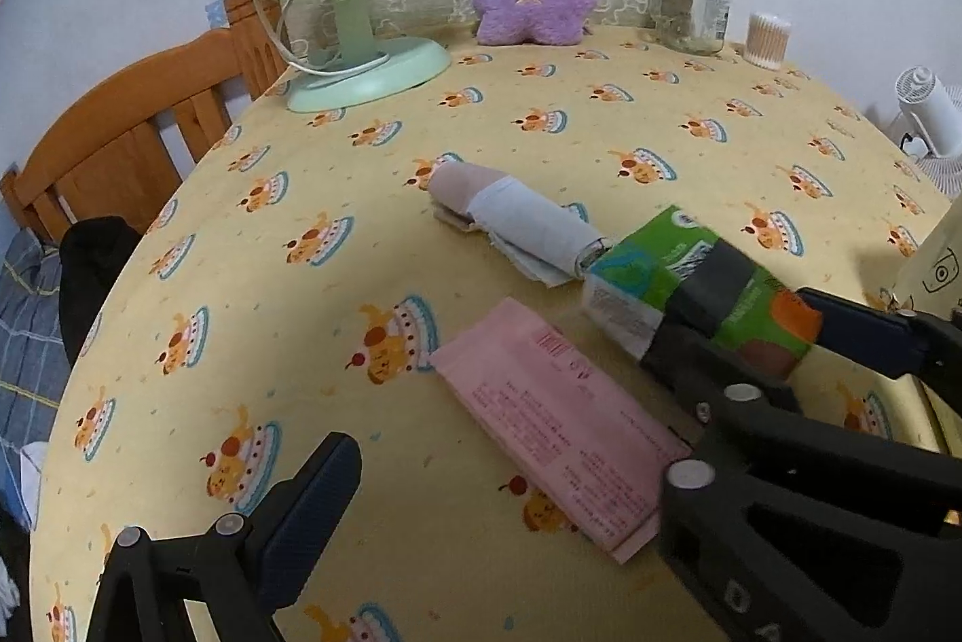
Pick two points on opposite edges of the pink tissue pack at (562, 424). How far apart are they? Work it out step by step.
True span ≈ 3.9 cm
Edges: (520, 469), (609, 376)
Apparent span = sqrt((609 - 520)^2 + (469 - 376)^2) = 129 px
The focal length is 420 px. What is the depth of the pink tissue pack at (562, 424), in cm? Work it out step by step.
Distance from the camera = focal length * true span / apparent span = 420 * 3.9 / 129 = 12.7 cm
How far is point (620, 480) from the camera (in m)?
0.110
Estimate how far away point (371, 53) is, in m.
0.328
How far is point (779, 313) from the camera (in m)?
0.117
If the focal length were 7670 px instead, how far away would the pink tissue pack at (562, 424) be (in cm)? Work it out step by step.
Distance from the camera = focal length * true span / apparent span = 7670 * 3.9 / 129 = 231.9 cm
